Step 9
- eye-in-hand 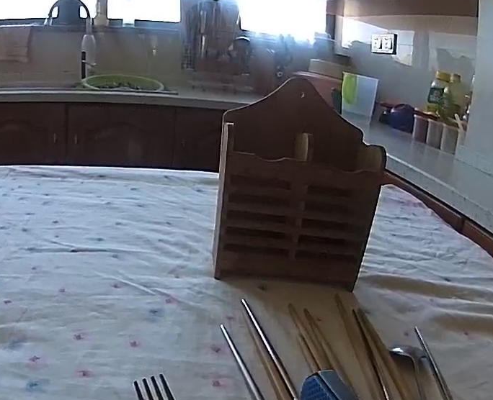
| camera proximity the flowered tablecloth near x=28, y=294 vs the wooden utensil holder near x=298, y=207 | the flowered tablecloth |
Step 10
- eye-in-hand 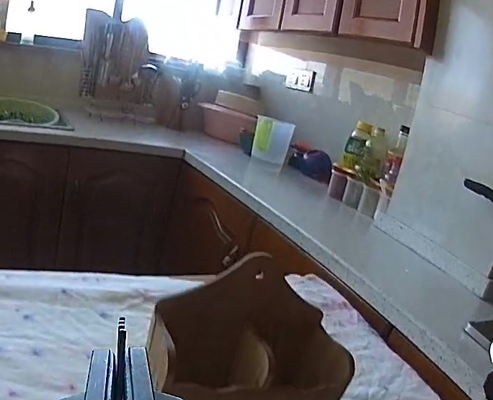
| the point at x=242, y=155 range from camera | 158 cm |
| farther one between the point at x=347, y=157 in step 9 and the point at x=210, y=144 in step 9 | the point at x=210, y=144 in step 9 |
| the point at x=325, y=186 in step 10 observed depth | 144 cm |
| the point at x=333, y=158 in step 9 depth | 44 cm |
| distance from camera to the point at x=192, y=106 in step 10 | 182 cm |
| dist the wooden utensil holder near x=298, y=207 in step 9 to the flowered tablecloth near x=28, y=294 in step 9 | 24 cm |
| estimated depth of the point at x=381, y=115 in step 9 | 169 cm |
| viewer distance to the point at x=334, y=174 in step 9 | 39 cm |
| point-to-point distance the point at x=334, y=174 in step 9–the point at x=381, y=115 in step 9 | 142 cm |
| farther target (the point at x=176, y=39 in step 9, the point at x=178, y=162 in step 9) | the point at x=176, y=39 in step 9 |
